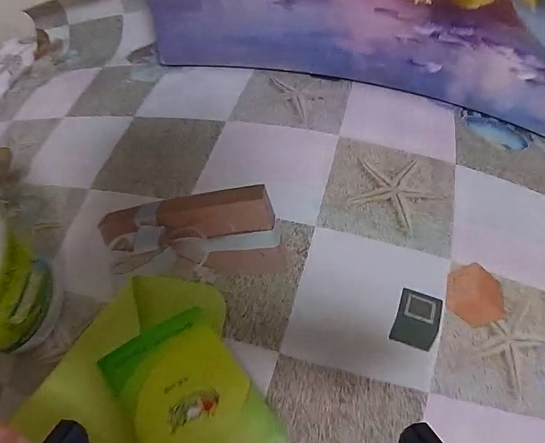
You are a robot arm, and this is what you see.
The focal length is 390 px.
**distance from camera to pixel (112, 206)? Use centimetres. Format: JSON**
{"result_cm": 20.4}

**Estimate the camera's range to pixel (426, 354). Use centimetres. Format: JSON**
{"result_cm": 14.8}

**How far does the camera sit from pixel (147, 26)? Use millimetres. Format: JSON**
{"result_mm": 294}

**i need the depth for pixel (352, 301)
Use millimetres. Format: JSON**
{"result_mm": 163}

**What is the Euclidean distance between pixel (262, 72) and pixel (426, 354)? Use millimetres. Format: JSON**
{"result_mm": 201}

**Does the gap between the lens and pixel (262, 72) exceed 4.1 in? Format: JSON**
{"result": true}

